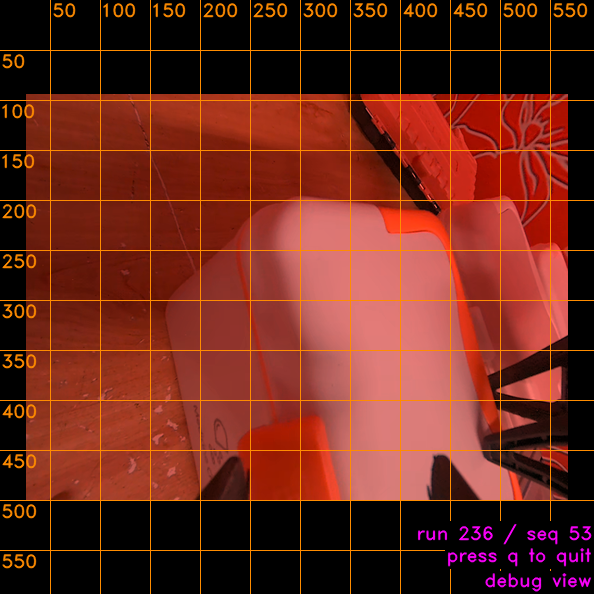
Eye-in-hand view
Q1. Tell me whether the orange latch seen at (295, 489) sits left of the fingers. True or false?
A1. true

